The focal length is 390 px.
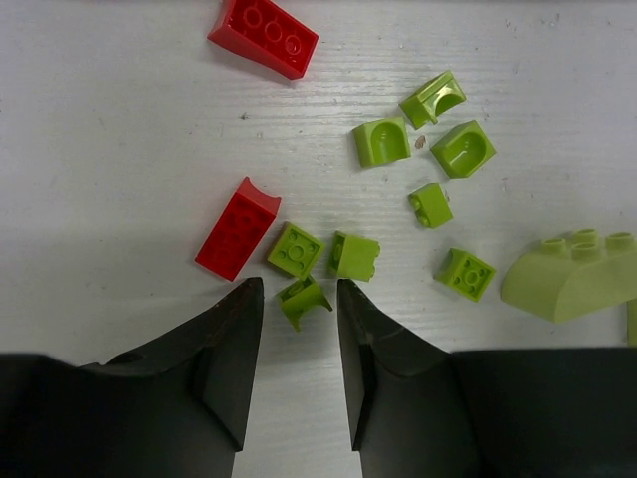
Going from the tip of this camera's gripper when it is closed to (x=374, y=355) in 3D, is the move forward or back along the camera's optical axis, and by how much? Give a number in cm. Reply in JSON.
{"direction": "back", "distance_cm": 7.3}

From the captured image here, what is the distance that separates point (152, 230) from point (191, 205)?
0.055 ft

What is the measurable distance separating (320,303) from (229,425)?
6.4 cm

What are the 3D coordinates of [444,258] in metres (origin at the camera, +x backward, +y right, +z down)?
(-0.166, 0.053, 0.006)

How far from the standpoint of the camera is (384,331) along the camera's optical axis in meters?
0.09

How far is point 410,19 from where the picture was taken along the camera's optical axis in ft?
0.49

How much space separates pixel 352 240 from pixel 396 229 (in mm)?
27

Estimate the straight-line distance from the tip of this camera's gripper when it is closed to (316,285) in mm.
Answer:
4

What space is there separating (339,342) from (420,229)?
0.06 m

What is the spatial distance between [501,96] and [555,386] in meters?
0.16

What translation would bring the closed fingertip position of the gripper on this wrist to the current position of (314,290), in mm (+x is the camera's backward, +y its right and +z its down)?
(-1, 3, 1)

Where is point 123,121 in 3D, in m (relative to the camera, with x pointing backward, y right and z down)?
(-0.136, -0.070, -0.043)

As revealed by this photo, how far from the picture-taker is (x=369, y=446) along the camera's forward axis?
78 mm

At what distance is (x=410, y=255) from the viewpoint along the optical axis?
163 mm

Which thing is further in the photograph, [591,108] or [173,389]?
[591,108]

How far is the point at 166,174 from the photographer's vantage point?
0.14 m

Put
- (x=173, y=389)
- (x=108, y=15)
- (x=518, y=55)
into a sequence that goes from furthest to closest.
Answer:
1. (x=518, y=55)
2. (x=108, y=15)
3. (x=173, y=389)

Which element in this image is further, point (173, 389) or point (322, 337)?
point (322, 337)

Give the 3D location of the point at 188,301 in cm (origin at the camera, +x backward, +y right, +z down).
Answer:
(-14.9, -5.1, 2.2)

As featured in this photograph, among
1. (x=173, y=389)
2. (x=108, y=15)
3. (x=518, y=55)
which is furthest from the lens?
(x=518, y=55)

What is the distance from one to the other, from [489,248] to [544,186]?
0.122 ft

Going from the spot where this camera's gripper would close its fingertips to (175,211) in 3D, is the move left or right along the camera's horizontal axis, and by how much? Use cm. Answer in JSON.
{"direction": "left", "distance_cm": 4.8}

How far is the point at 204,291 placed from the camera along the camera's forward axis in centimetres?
15.0

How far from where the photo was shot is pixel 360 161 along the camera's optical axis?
15.3 centimetres

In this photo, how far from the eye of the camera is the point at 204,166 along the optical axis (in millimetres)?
144

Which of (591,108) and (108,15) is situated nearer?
(108,15)

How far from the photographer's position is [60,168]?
135 millimetres
